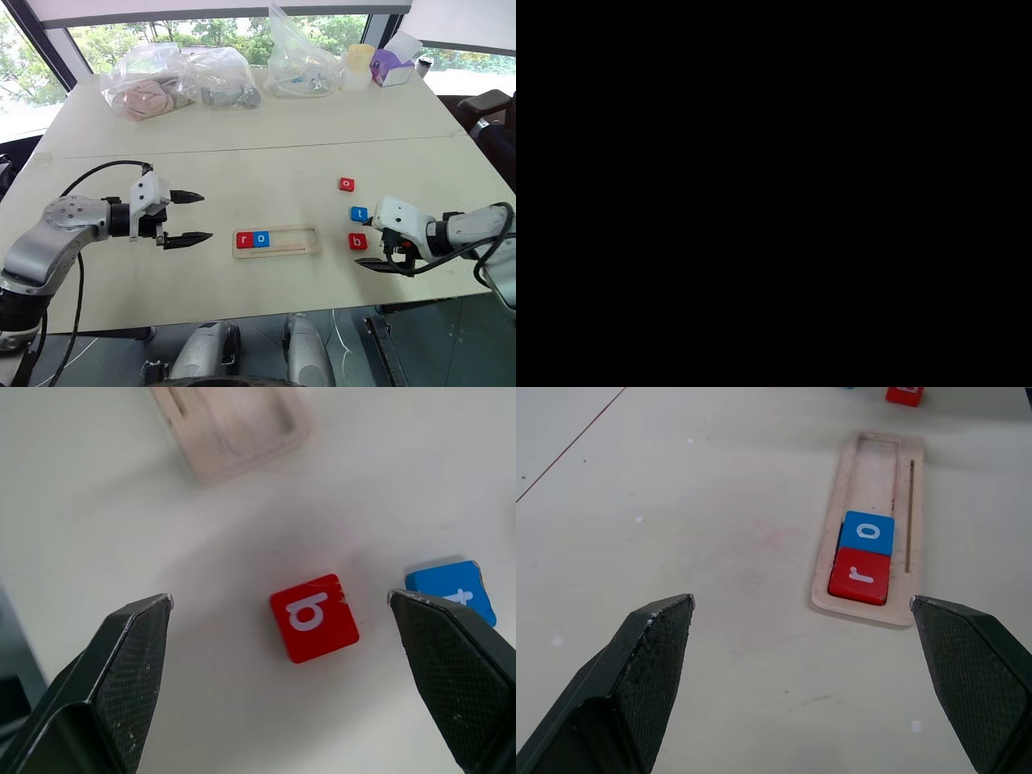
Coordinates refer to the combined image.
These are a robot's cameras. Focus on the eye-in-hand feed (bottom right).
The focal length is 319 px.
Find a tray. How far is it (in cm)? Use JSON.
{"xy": [871, 468], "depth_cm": 23.3}
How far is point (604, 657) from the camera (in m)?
0.064
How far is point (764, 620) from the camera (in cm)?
17.1
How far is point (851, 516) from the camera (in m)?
0.202
